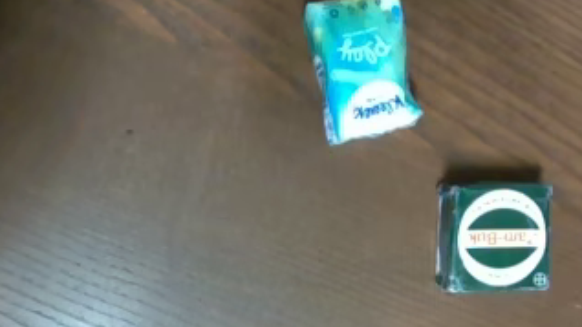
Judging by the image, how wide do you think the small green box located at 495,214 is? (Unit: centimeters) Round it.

7 centimeters

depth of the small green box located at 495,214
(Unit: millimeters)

342 millimeters

